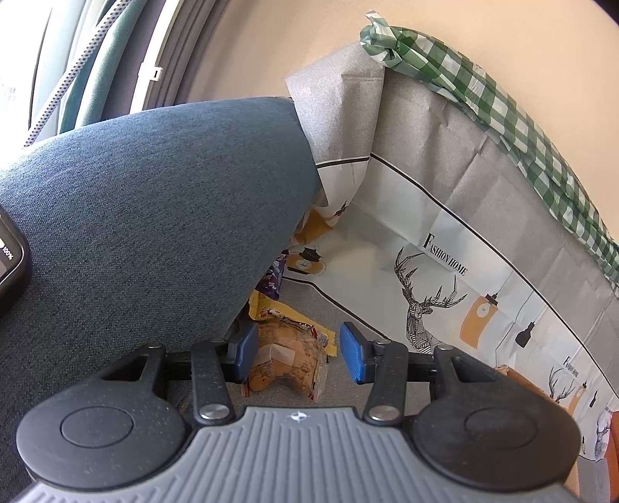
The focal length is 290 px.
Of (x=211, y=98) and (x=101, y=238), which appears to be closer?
(x=101, y=238)

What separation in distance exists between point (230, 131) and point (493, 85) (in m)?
0.508

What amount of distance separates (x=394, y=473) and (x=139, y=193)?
0.504ft

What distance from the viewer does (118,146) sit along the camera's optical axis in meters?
0.138

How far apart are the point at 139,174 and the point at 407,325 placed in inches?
17.83

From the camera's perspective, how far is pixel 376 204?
472 mm

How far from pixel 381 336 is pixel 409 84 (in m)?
0.416

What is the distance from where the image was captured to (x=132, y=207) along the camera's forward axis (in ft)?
0.402

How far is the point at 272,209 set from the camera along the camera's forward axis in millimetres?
242

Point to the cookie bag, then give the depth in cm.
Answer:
(286, 360), 26.5 cm

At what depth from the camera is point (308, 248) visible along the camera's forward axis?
1.551 ft

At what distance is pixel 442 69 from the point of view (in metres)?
0.367

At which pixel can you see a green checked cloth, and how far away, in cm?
[484, 101], 38.1 cm

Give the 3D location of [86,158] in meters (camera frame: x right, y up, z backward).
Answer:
(-0.115, 0.054, -0.116)

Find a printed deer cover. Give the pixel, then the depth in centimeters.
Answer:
[445,279], 52.4 centimeters

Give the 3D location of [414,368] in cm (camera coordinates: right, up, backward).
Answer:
(4.1, -4.0, -9.3)

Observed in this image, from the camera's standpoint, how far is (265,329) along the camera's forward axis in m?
0.288

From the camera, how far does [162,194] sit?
0.141 m

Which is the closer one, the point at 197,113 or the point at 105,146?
the point at 105,146

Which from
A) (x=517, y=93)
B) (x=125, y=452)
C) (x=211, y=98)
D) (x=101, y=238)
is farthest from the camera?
(x=211, y=98)
